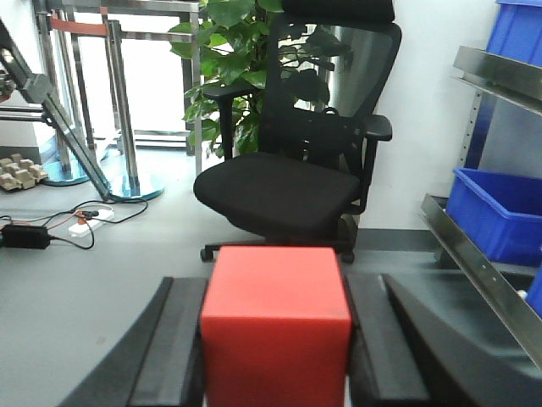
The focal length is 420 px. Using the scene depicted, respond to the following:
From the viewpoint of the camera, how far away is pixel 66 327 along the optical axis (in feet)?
4.573

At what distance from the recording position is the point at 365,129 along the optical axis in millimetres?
1170

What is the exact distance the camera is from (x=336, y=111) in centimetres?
155.3

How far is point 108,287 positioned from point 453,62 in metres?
1.504

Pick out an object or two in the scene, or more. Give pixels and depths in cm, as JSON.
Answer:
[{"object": "magnetic block", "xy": [276, 326], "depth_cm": 8.4}]

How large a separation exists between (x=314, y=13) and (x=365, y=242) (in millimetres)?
965

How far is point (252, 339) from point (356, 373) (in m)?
0.021

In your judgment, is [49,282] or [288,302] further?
[49,282]

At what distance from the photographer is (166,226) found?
2000 millimetres

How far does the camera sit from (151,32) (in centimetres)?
200.1

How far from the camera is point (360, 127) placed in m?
1.483

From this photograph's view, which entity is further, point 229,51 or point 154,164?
point 154,164

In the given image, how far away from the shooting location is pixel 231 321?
84mm

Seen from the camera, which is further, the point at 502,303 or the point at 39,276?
the point at 39,276

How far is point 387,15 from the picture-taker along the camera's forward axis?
139.4cm

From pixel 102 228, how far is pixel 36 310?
55.6 centimetres

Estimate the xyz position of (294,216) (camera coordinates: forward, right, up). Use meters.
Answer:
(1.212, 0.066, -0.081)

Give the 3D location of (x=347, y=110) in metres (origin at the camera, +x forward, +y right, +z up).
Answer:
(1.523, 0.276, 0.283)
